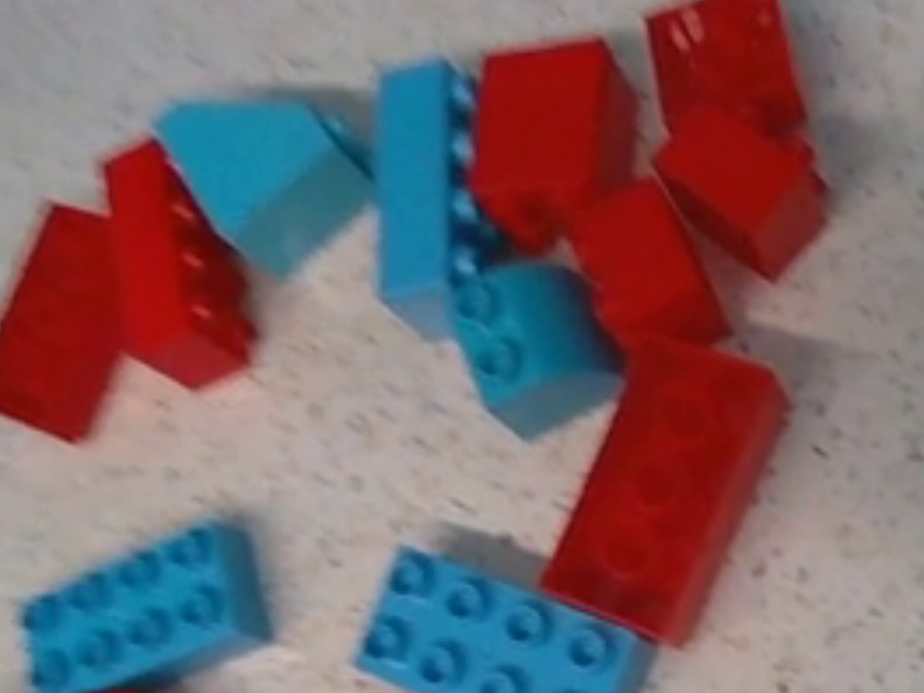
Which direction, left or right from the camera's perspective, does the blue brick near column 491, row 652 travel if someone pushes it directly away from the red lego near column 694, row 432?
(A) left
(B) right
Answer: A
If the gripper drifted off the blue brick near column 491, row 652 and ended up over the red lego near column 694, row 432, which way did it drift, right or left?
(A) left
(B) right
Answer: B
